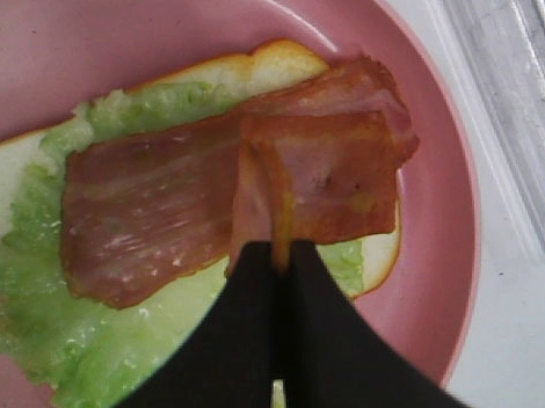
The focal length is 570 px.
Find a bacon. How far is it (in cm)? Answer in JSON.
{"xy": [152, 198], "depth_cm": 17.0}
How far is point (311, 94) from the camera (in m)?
0.192
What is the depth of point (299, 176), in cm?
18.3
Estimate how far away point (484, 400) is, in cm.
24.5
